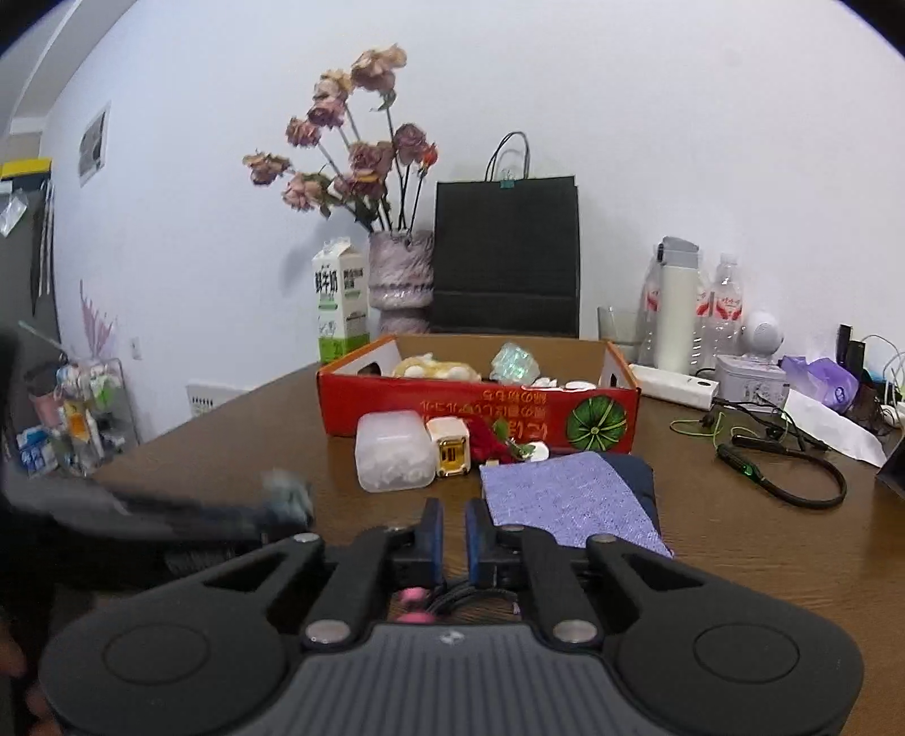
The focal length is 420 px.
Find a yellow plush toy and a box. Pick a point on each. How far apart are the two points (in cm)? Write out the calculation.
Yellow plush toy: pixel (422, 366), depth ~ 51.4 cm
Box: pixel (356, 384), depth ~ 42.0 cm
Difference in the image plane ~ 6.6 cm
Depth difference = 51.4 - 42.0 = 9.4 cm
Total distance = sqrt(difference in the image plane**2 + depth difference**2) = sqrt(6.6**2 + 9.4**2) = 11.5 cm
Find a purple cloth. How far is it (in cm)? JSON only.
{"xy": [573, 496], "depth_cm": 27.7}
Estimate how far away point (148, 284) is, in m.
1.177
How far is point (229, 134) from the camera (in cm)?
87.0
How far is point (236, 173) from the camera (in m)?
0.909
